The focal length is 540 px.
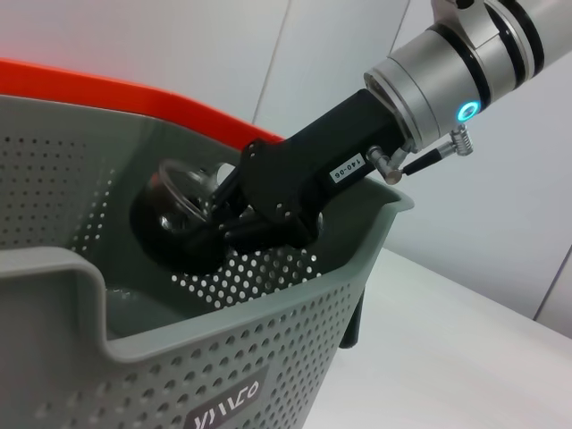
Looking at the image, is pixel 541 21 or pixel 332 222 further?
pixel 332 222

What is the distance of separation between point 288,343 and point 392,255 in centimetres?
68.9

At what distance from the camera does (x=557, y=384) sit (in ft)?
2.13

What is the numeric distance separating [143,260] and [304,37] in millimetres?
353

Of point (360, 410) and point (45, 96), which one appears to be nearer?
point (45, 96)

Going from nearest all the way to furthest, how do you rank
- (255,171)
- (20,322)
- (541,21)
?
(20,322), (541,21), (255,171)

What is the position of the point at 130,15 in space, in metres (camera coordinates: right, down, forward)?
(-0.121, -0.163, 0.442)

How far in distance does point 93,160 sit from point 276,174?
180 millimetres

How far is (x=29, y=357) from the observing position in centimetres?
14.5

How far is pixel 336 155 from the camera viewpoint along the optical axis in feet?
1.09

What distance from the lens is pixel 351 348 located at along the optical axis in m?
0.57

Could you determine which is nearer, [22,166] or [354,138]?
[354,138]

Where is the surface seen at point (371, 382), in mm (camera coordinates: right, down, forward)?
(86, 155, 515)

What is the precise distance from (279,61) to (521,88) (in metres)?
0.44

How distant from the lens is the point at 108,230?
0.49 meters

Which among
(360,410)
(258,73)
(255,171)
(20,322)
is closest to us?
(20,322)

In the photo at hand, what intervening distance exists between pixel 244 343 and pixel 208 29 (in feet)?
1.23

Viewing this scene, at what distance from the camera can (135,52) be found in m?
0.46

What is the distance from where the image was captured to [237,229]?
1.205 ft

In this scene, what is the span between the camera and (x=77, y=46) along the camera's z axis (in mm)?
412

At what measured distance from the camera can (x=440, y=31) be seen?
12.23 inches

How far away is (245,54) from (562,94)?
0.54 meters

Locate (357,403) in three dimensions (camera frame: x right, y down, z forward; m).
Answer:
(0.067, 0.161, 0.477)
